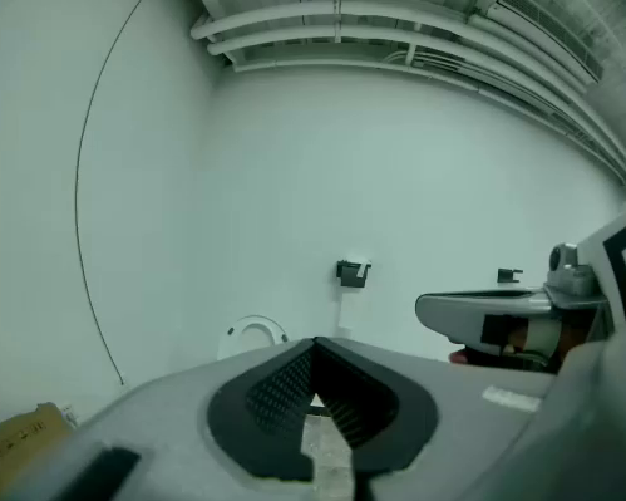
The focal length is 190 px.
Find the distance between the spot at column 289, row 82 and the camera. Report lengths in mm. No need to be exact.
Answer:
1097
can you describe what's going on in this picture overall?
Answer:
it's a wide, fisheye-like view of a plain pale-walled room that looks like a bathroom, with a raised toilet seat and a toilet paper holder on the wall. gripper fingers with dark textured pads fill the bottom, and another gripper-like device is on the right. exposed pipes run along the top of the wall.
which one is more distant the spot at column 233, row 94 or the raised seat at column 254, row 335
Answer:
spot at column 233, row 94
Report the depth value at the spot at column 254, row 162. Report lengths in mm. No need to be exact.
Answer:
1111
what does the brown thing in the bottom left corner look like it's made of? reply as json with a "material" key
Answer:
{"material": "cardboard"}
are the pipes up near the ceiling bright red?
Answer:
no, the pipes near the ceiling are pale, more of a white or light grey.
